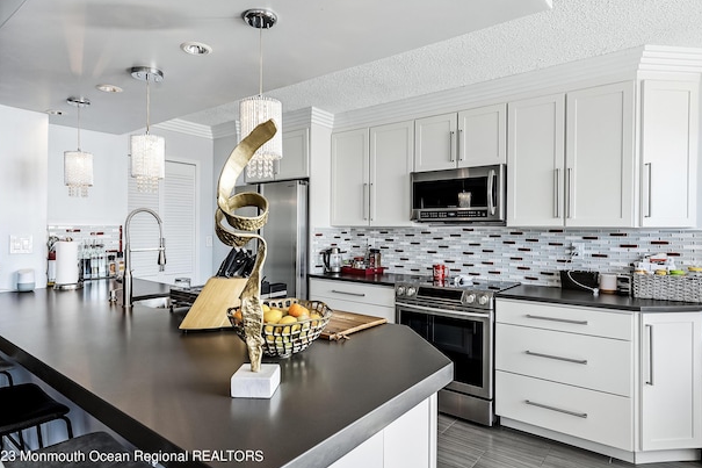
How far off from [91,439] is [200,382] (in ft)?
1.63

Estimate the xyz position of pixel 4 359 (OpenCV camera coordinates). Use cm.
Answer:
(-163, 59, 201)

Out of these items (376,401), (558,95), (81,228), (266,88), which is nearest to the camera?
(376,401)

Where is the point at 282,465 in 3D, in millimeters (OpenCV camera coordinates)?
(-119, 400, 749)

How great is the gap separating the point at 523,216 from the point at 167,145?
3.55 m

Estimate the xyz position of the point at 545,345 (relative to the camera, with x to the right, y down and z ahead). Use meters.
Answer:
(1.25, 0.72, 2.80)

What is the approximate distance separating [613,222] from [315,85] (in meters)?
2.35

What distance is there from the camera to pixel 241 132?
5.87 ft

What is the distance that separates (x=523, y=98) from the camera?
3.15 meters

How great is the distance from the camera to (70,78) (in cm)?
231

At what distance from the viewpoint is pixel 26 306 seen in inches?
88.9

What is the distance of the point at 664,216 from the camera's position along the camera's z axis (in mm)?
2716

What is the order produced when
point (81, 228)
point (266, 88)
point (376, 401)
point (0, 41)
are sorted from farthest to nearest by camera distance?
1. point (81, 228)
2. point (266, 88)
3. point (0, 41)
4. point (376, 401)

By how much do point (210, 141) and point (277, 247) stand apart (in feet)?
5.61

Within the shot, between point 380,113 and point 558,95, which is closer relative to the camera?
point 558,95

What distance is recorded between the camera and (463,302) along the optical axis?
308 cm

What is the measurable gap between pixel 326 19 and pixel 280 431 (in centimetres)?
147

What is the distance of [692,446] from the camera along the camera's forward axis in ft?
8.41

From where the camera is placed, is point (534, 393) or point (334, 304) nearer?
point (534, 393)

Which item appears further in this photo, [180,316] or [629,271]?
[629,271]

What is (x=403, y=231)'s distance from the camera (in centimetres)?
417

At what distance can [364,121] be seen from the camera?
404cm

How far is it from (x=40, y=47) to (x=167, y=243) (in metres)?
2.86
